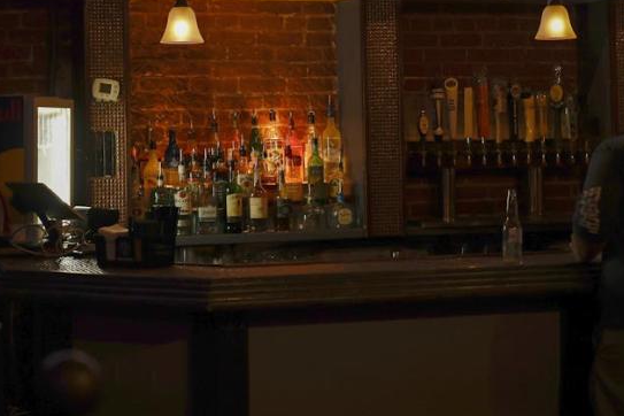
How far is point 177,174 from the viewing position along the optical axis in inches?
264

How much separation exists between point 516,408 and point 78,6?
3.17m

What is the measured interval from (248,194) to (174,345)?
2.59 m

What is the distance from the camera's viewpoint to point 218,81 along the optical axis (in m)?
6.96

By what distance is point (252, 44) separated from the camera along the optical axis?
7.01 metres

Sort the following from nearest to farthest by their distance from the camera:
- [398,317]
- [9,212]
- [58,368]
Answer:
1. [58,368]
2. [398,317]
3. [9,212]

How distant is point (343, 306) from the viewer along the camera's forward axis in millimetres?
4253

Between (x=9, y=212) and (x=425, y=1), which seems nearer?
(x=9, y=212)

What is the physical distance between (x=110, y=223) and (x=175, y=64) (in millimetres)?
2073

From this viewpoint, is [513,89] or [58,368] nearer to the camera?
[58,368]

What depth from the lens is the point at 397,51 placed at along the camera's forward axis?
265 inches

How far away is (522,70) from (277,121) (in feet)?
4.77

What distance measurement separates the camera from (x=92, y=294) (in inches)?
164

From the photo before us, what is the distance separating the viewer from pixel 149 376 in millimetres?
4154

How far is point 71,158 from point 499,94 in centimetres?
233

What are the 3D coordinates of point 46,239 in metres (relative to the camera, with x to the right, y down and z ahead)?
(-0.98, 0.12, 4.84)

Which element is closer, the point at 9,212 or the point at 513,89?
the point at 9,212

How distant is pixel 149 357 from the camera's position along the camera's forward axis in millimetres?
4154

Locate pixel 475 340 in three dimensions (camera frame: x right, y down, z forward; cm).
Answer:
(53, 43, 443)

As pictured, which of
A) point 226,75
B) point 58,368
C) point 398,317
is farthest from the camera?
point 226,75

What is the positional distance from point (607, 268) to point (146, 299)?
56.9 inches

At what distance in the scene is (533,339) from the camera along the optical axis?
4486mm

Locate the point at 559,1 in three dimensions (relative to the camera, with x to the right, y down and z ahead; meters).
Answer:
(1.28, -1.08, 6.94)
